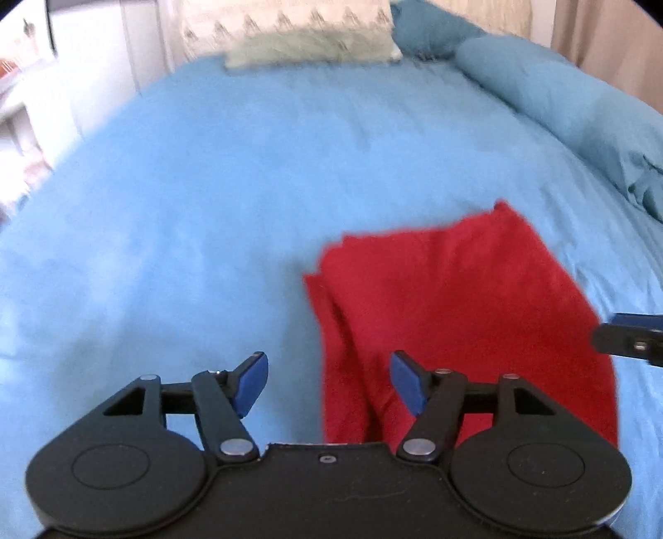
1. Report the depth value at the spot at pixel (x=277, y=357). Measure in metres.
0.189 m
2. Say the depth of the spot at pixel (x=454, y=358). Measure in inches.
7.3 in
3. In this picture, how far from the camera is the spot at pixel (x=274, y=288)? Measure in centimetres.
22.4 cm
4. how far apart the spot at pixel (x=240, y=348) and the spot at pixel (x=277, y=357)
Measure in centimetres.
2.6 cm
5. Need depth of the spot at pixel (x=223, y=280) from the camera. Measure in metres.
0.230 m
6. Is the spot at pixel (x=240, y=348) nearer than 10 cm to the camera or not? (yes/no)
no
